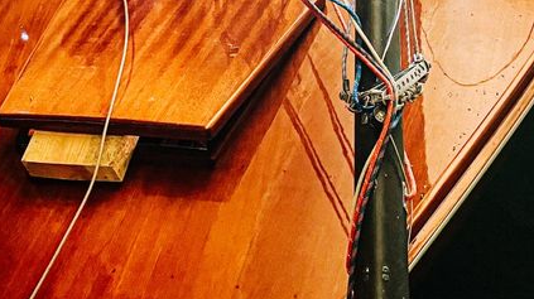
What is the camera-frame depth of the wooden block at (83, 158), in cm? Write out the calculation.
Edges: (22, 154), (130, 160)
Real size across the line of sight: about 34.7 cm
Apparent size = sqrt((130 - 22)^2 + (160 - 154)^2) = 108 px
Focal length: about 920 px
Distance = focal length * real size / apparent size = 920 * 34.7 / 108 = 295.6 cm
